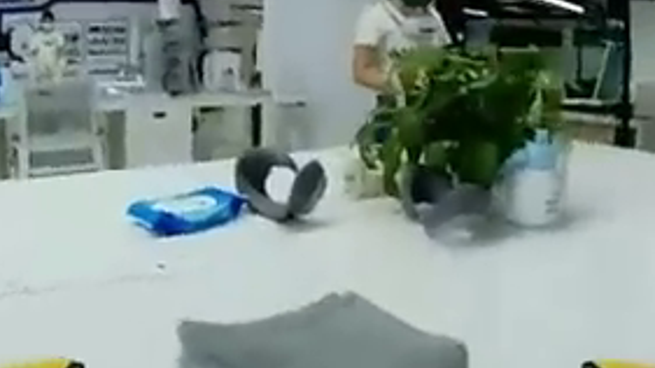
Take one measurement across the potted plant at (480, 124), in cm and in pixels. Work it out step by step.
Physical size ≈ 36.2 cm
Edge pixels: (364, 124), (560, 124)
Size in pixels = 560 - 364 = 196 px
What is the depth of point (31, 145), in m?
2.289
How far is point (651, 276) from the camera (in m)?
0.569
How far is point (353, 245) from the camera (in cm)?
69.5
